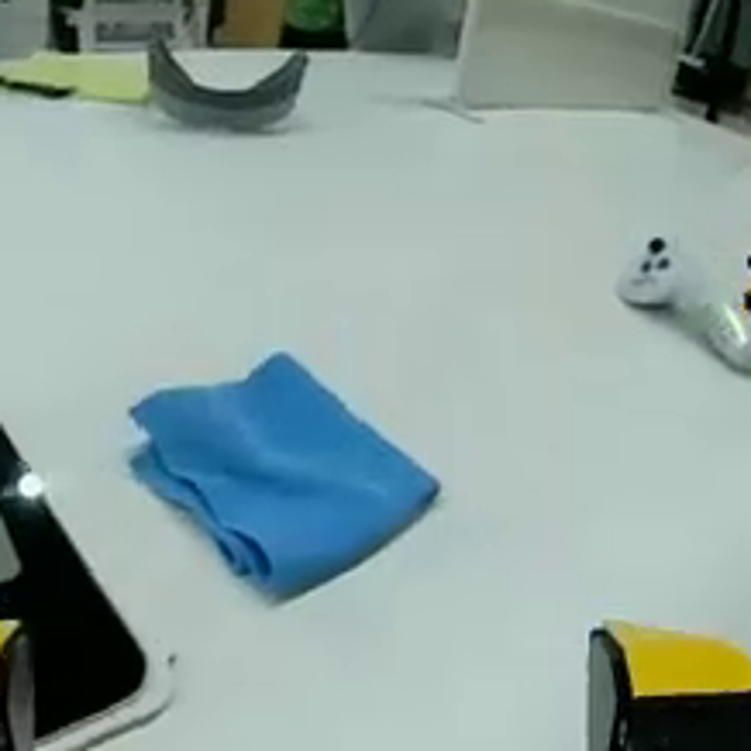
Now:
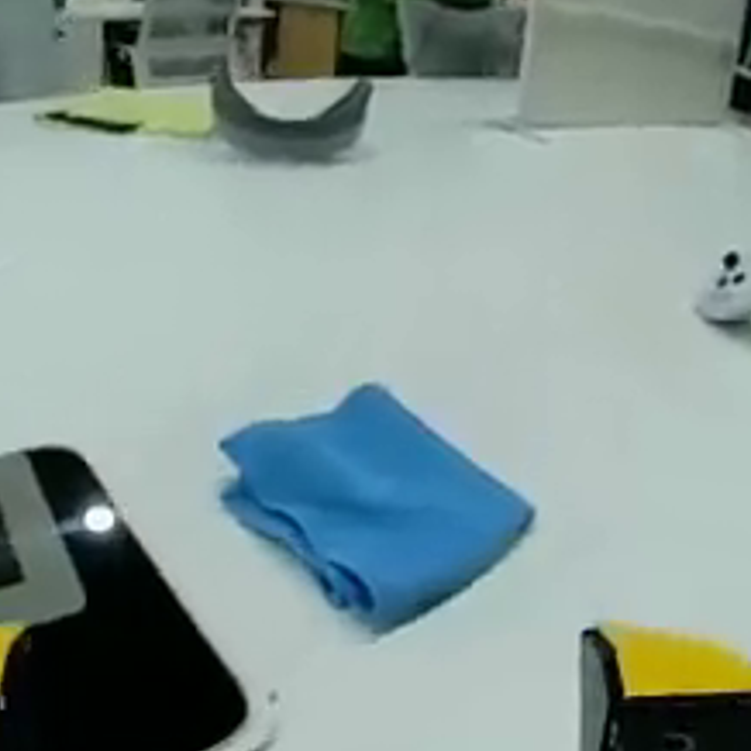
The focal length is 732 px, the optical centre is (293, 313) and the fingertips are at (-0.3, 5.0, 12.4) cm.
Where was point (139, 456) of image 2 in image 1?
[52, 420]
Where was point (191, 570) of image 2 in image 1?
[98, 534]
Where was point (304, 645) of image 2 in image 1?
[204, 611]
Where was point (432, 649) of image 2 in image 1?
[334, 621]
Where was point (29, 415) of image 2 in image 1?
out of view
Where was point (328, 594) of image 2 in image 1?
[229, 561]
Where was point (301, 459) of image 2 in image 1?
[209, 427]
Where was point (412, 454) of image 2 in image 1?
[321, 425]
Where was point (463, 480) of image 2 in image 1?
[369, 453]
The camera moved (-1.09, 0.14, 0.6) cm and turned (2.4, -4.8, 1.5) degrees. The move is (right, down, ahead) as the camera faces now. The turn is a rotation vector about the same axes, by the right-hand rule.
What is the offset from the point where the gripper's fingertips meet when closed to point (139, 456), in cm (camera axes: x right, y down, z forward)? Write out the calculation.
Match in image 1: (52, 420)
Lens distortion: too large to triangulate
Estimated depth ≈ 30.2 cm
Right of the camera ≈ -6.6 cm
Down from the camera ≈ 6.1 cm
Offset = (right, down, depth) − fingertips = (-6.6, 6.1, 30.2) − (-0.3, 5.0, 12.4) = (-6.3, 1.1, 17.8) cm
If I closed now, would that point be between the fingertips? no
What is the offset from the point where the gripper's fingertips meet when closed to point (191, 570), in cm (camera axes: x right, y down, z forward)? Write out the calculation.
Match in image 1: (98, 534)
Lens distortion: too large to triangulate
Estimated depth ≈ 24.7 cm
Right of the camera ≈ -3.6 cm
Down from the camera ≈ 9.1 cm
Offset = (right, down, depth) − fingertips = (-3.6, 9.1, 24.7) − (-0.3, 5.0, 12.4) = (-3.3, 4.1, 12.3) cm
If I closed now, would that point be between the fingertips? no
